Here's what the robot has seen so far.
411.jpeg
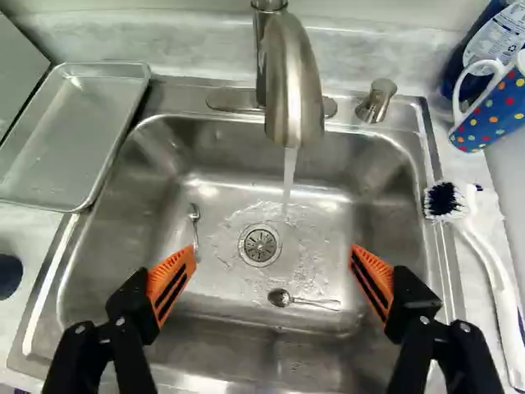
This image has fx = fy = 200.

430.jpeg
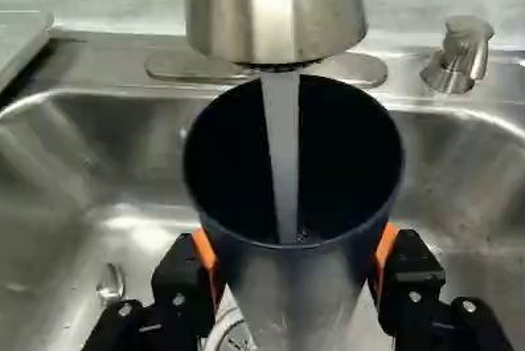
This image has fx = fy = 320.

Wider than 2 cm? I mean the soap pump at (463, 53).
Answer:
Yes
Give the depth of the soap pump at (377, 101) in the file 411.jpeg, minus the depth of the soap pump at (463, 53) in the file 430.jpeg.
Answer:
4.6 cm
